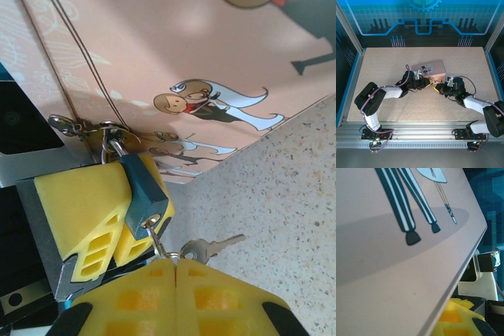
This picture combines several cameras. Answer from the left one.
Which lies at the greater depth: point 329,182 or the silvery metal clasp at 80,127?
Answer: The farther one is point 329,182.
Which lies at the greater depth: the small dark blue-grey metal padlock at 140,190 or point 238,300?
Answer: The farther one is the small dark blue-grey metal padlock at 140,190.
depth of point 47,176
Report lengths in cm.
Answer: Roughly 10.6 cm.
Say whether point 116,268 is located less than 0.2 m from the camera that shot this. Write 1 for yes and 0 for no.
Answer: 1
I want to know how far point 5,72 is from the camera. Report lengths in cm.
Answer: 71.4 cm, roughly.
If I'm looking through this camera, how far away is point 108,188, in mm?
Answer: The depth is 100 mm.
